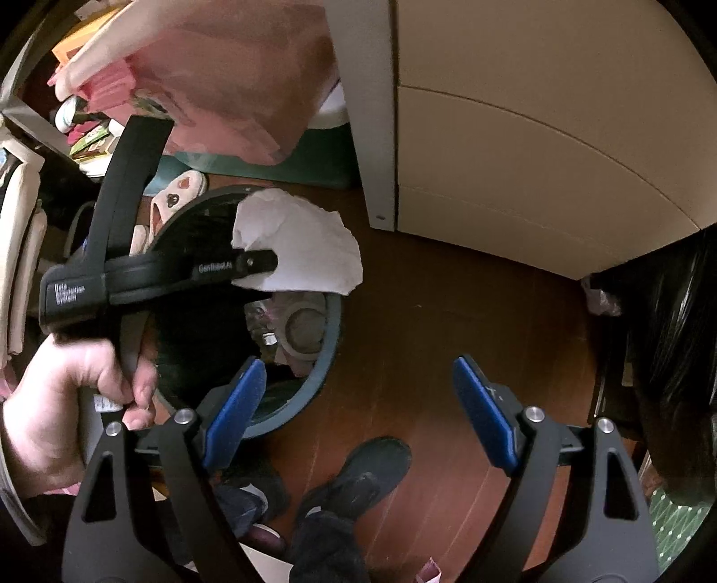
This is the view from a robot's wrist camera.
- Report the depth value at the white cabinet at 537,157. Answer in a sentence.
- From where the picture was taken, the white cabinet at 537,157 is about 19.7 cm away.
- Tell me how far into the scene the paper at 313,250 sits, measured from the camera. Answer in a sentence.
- The photo places the paper at 313,250 at a depth of 23.6 cm.
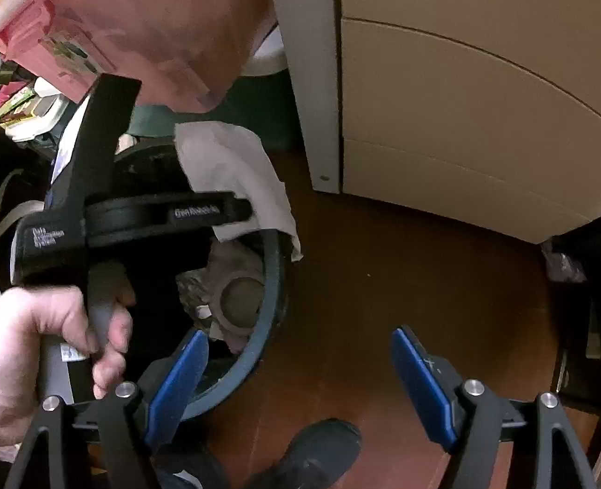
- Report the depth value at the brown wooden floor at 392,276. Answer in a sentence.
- From where the picture was taken, the brown wooden floor at 392,276 is about 48.3 cm away.
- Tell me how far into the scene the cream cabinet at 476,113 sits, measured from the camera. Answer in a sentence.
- The photo places the cream cabinet at 476,113 at a depth of 20.5 cm.
